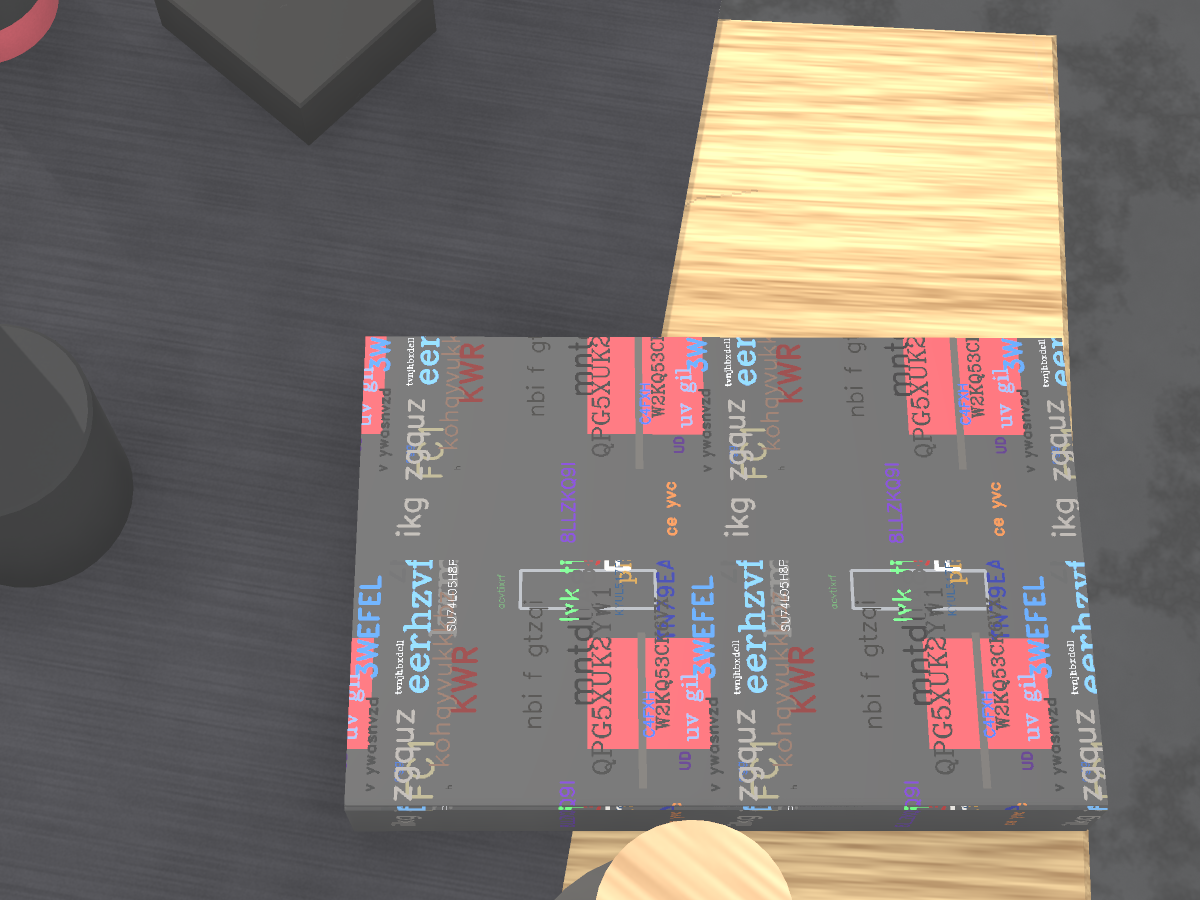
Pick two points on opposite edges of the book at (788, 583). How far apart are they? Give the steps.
True span ≈ 19.3 cm
Endpoints: (354, 583), (1085, 583)
Span in the image = 1085 − 354 = 731 px
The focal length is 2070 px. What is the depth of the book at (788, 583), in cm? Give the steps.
Depth = focal length × true span / span in the image = 2070 × 19.3 / 731 = 54.7 cm
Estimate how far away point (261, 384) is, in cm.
59.6
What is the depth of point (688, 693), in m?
0.535
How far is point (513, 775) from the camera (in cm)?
52.7
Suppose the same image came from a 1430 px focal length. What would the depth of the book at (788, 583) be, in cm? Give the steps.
Depth = focal length × true span / span in the image = 1430 × 19.3 / 731 = 37.8 cm
